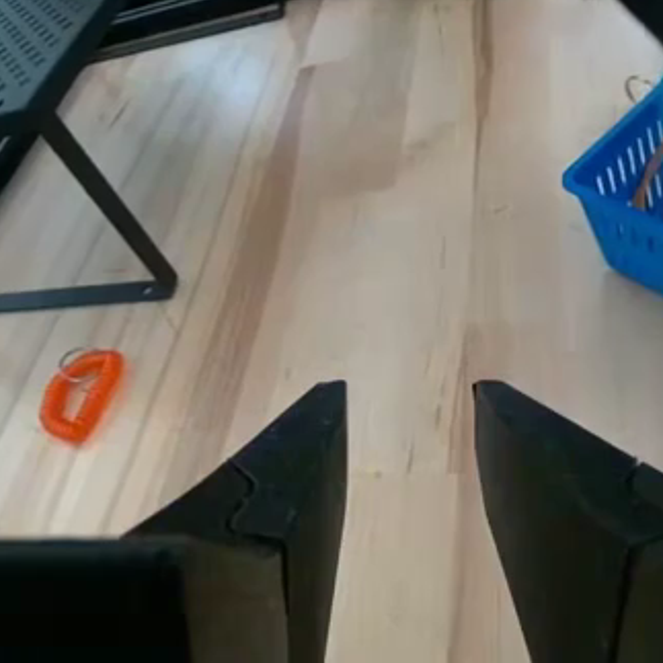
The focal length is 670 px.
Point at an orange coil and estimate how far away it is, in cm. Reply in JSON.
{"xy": [99, 366], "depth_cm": 36.9}
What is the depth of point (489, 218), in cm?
35.2
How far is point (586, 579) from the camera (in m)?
0.07
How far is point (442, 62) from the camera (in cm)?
45.7
